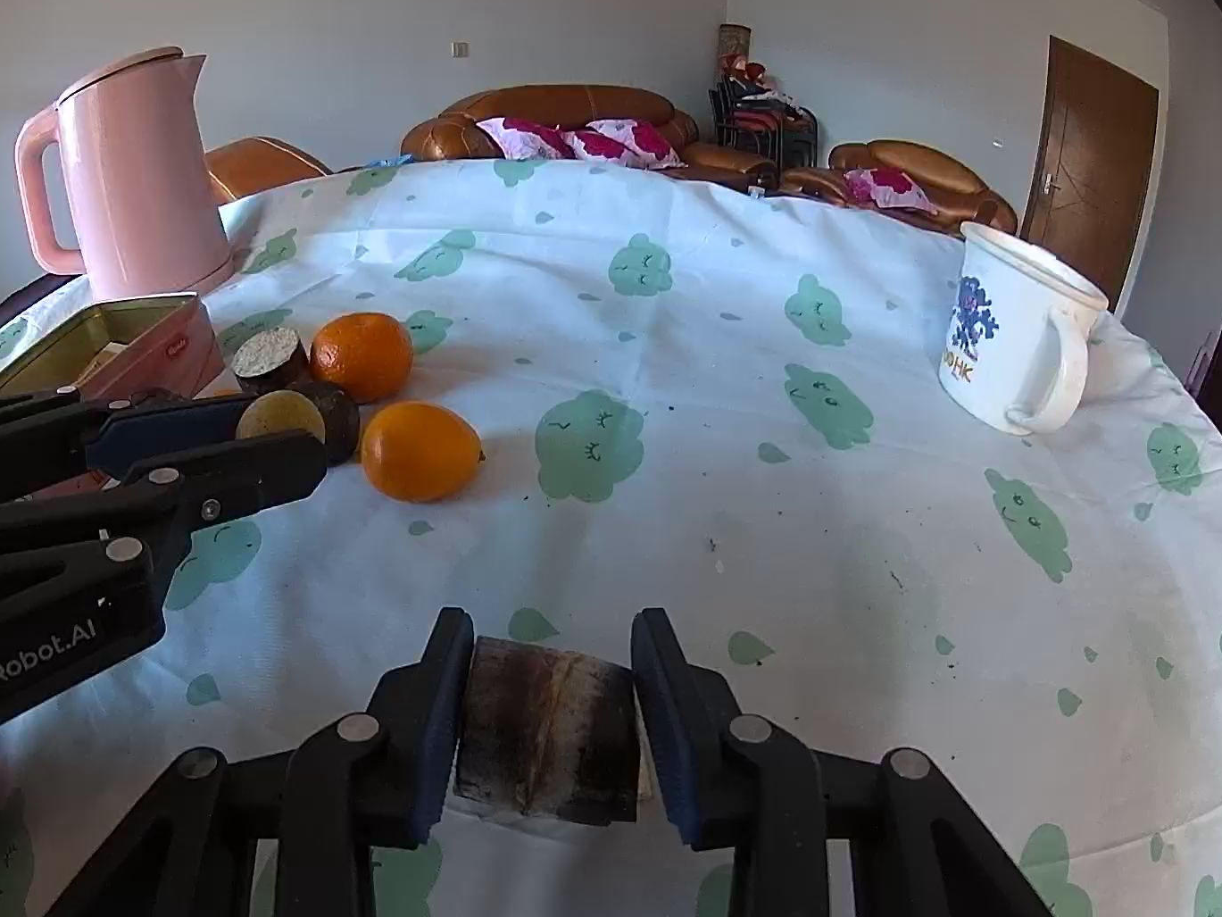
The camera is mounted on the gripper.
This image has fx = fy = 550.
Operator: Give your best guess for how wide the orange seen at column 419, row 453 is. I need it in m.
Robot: 0.041 m
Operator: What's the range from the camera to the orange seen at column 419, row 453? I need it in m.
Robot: 0.176 m
